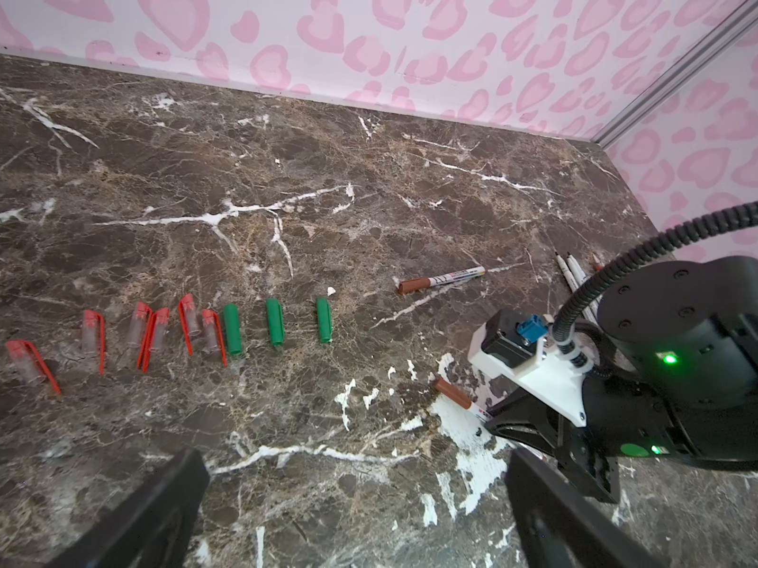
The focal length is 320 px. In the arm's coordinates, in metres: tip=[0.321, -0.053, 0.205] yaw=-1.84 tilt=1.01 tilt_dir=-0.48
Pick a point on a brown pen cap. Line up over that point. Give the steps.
Brown pen cap: pixel (422, 282)
Where the gripper would land: (270, 471)
Gap right in the picture ~ 0.154 m
Gap up in the picture ~ 0.183 m
Picture right, in the arm's axes = (cos(yaw), sin(yaw)) = (cos(-1.84), sin(-1.84)) = (-0.266, -0.964)
Picture up, in the arm's axes = (-sin(yaw), cos(yaw)) = (0.964, -0.266)
Move = gap right * picture right + gap up * picture up = 0.154 * (-0.266, -0.964) + 0.183 * (0.964, -0.266) = (0.135, -0.197) m
Goal = tip + move = (0.321, -0.053) + (0.135, -0.197) = (0.456, -0.250) m
Length of the move = sqrt(0.135**2 + (-0.197)**2) = 0.239 m
Already lined up (within 0.02 m)? 0.239 >= 0.02, so no
